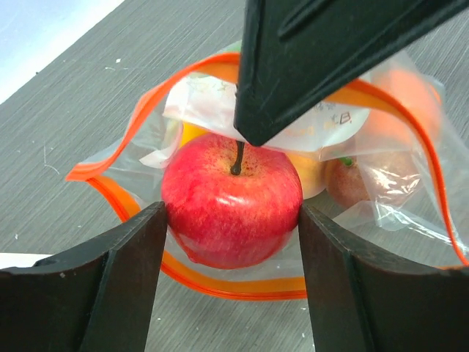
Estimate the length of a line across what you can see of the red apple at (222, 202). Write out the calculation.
Actual size ≈ 6.5 cm
Endpoints: (161, 186), (297, 223)
Size in the image = √((297 - 161)² + (223 - 186)²) = 141 px
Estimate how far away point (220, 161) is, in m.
0.128
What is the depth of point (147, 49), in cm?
40.7
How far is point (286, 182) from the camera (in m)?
0.130
